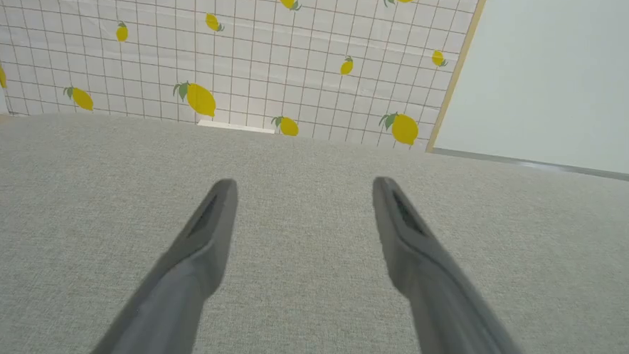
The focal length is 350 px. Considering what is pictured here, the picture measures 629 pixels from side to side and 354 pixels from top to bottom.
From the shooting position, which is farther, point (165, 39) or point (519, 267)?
point (165, 39)

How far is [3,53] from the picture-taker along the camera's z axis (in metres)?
0.878

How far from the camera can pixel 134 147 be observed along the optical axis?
399 millimetres

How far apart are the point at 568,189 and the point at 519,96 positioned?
81.2cm

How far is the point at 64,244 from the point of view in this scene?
259 millimetres

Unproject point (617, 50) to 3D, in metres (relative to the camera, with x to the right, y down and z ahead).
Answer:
(0.949, -0.398, 1.097)

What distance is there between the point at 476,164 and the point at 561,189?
110 mm

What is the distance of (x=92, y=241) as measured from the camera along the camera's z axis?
26.6 centimetres

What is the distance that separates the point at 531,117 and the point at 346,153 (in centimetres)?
103.3

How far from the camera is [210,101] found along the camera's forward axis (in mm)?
972

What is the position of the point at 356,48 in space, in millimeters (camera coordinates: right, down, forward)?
(108, -338, 908)

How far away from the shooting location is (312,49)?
904mm

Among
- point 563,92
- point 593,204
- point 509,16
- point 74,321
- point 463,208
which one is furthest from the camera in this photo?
point 563,92

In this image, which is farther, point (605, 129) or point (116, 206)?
point (605, 129)

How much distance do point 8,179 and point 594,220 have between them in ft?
2.079

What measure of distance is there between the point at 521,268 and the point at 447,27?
752mm

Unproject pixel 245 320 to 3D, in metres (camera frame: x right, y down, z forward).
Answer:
(-0.047, 0.096, 0.234)

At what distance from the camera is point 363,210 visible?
35.0cm

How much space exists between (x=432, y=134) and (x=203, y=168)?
2.714ft

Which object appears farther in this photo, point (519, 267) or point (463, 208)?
point (463, 208)

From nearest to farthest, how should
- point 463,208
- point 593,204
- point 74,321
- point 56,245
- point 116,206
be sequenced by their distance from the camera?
1. point 74,321
2. point 56,245
3. point 116,206
4. point 463,208
5. point 593,204

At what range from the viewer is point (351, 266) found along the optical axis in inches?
11.27

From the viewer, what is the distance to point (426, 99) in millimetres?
987
